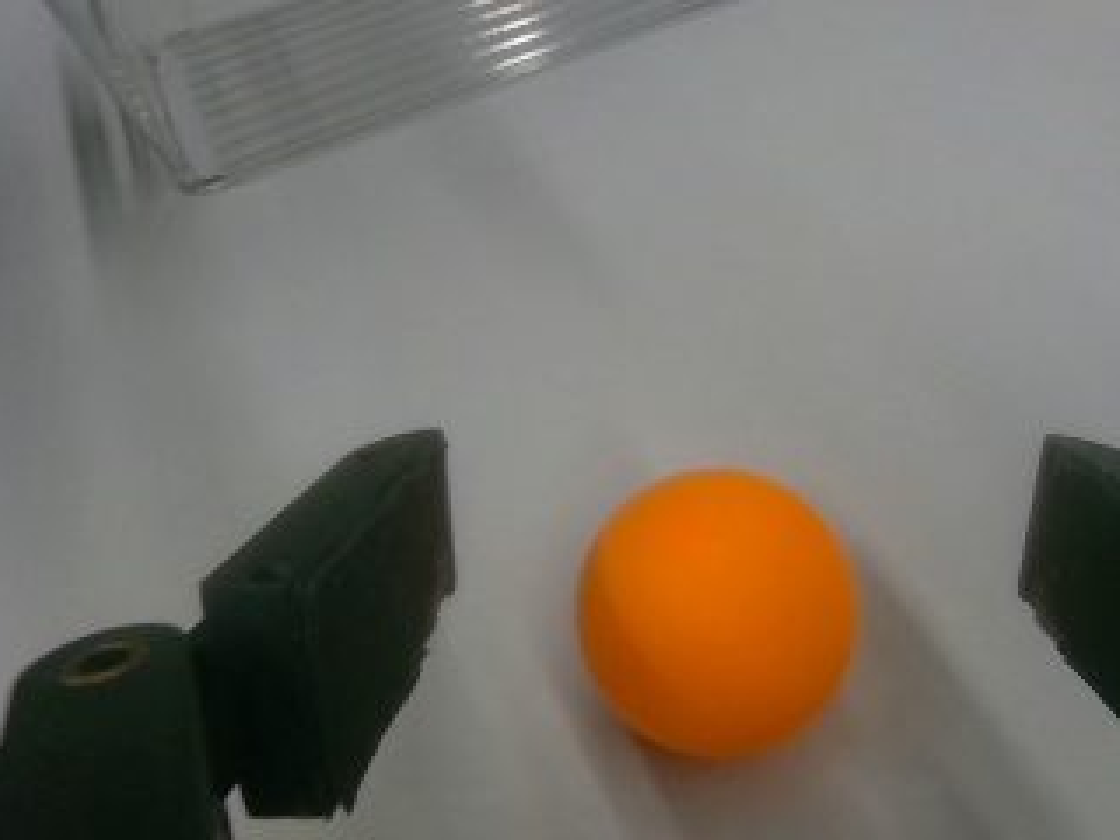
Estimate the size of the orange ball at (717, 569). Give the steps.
Real size: about 3.8 cm
Edge pixels: (717, 470), (717, 754)
Size in pixels = 754 - 470 = 284 px
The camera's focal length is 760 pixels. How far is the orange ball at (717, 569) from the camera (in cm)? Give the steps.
Distance from the camera = focal length * real size / size in pixels = 760 * 3.8 / 284 = 10.2 cm
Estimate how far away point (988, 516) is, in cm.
14.1
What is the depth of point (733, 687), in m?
0.10
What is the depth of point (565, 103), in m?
0.22
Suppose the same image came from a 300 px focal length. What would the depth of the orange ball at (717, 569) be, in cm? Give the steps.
Distance from the camera = focal length * real size / size in pixels = 300 * 3.8 / 284 = 4.0 cm
